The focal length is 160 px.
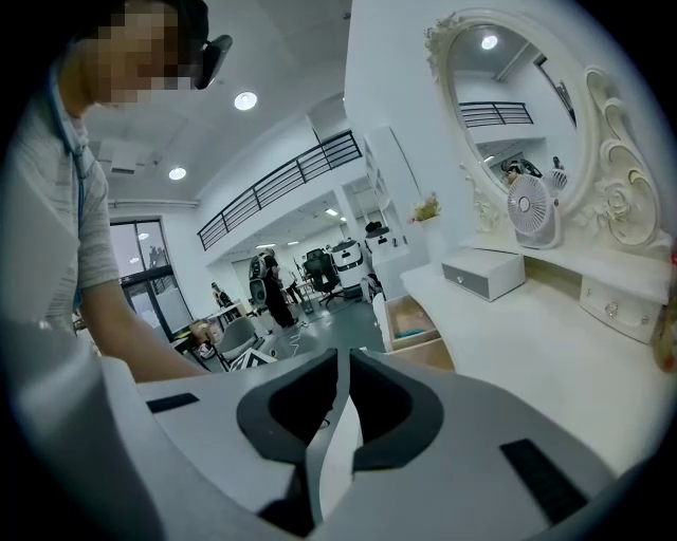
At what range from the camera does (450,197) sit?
2.424 ft

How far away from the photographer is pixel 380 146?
1.166 meters

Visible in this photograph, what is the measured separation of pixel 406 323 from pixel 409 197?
109.7 centimetres

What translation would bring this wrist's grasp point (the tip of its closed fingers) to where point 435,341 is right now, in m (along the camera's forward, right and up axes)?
(0.260, 0.253, -0.132)

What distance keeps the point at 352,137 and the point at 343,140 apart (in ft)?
0.787

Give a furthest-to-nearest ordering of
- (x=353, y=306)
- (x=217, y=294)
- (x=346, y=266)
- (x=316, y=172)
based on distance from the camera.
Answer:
(x=217, y=294) → (x=316, y=172) → (x=346, y=266) → (x=353, y=306)

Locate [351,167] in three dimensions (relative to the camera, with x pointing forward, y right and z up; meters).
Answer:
(3.267, 0.220, 2.398)

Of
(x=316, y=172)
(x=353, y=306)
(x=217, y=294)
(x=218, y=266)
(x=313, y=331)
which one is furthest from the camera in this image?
(x=218, y=266)

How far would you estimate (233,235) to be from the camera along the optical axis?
425.4 centimetres

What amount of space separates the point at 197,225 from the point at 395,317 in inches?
276.45

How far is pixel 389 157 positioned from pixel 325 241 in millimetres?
4183

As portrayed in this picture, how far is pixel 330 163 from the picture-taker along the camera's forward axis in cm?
336.9

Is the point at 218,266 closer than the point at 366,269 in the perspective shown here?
No

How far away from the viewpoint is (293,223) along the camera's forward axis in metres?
4.475

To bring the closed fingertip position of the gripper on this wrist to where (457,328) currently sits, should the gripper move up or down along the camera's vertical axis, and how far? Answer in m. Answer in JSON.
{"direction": "down", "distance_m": 0.075}

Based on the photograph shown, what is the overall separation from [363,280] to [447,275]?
2.093 meters

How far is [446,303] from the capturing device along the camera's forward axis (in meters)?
0.408

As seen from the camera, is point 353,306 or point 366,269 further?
point 366,269

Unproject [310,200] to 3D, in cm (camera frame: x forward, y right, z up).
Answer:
(360.5, -76.2, 172.8)

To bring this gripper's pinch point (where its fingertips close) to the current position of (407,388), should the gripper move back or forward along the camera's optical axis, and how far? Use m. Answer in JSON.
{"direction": "back", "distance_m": 0.050}

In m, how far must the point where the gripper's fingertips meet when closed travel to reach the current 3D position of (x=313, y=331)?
2.439

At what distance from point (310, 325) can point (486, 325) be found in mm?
2589

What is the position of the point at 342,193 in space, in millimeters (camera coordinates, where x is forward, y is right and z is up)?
(3444, 2, 1797)

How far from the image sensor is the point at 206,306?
13.989 feet

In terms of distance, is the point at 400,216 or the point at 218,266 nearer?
the point at 400,216

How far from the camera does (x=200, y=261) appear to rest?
4484 millimetres

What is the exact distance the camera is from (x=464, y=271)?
0.393 m
